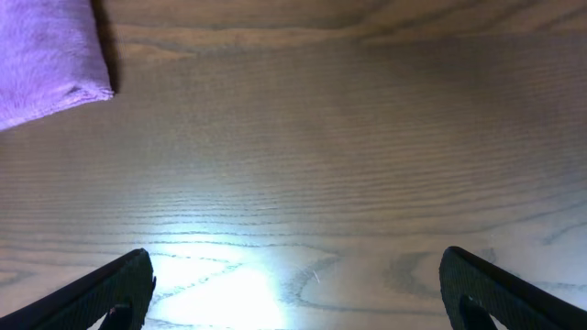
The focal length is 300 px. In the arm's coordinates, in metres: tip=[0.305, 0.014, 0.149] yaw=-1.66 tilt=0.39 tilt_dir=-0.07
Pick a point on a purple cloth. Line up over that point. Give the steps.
Purple cloth: at (53, 72)
Spot straight below the gripper: (293, 197)
Gap right in the image ≈ -0.191 m
Gap up in the image ≈ 0.100 m
Image right, in the arm's axes = (cos(yaw), sin(yaw)) = (cos(-1.66), sin(-1.66)) = (-0.089, -0.996)
Image up, in the arm's axes = (-sin(yaw), cos(yaw)) = (0.996, -0.089)
Move = gap right × image right + gap up × image up = -0.191 × (-0.089, -0.996) + 0.100 × (0.996, -0.089) = (0.117, 0.181) m
Goal = tip + move = (0.305, 0.014) + (0.117, 0.181) = (0.422, 0.195) m
Length of the move = √(0.117² + 0.181²) = 0.216 m
Lined up to begin with (within 0.02 m)? 0.216 ≥ 0.02, so no
